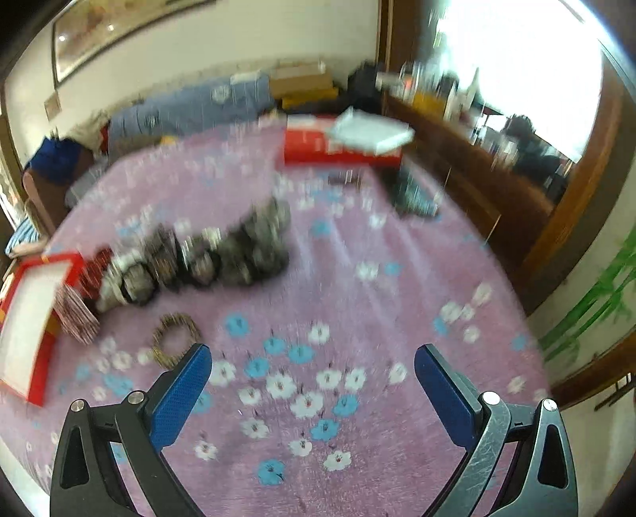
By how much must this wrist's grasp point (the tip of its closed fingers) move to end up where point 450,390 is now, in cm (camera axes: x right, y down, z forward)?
(4.8, 0.6, -5.8)

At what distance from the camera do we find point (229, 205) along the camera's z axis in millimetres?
362

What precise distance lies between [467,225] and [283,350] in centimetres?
32.9

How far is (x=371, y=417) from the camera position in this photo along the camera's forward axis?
17.9cm

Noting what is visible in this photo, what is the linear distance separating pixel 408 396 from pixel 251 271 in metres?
0.196

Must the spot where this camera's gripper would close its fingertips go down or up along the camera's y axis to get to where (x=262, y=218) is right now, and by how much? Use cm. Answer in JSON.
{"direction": "up", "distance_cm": 9.4}

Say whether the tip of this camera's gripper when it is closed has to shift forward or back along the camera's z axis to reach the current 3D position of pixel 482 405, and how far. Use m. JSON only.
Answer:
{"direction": "back", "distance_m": 0.071}

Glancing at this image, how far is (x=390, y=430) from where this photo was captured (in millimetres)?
170

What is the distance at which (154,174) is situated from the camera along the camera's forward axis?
1.522 feet

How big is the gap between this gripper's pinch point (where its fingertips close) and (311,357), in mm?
94

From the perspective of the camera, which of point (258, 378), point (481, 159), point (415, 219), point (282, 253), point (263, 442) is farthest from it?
point (481, 159)

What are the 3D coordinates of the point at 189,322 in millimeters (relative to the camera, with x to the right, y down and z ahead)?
(-131, 50, 229)

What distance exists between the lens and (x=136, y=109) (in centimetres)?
117.6

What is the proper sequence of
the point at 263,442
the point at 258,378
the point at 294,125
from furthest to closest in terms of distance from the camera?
the point at 294,125 > the point at 258,378 > the point at 263,442

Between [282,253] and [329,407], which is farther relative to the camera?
[282,253]

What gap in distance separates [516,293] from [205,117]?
181.9cm

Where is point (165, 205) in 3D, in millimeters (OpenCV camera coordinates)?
(-271, -126, 374)

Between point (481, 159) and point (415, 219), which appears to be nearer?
point (415, 219)

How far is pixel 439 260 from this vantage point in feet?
0.942

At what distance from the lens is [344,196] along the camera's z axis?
0.375 metres

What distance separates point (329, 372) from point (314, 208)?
0.777 ft

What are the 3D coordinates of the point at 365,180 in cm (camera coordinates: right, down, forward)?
(9.4, -17.0, 41.1)

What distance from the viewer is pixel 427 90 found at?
60.9 centimetres

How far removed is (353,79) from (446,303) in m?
1.605

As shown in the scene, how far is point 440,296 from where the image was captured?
0.255 metres

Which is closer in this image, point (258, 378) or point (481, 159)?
point (258, 378)

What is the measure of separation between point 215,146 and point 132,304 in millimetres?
477
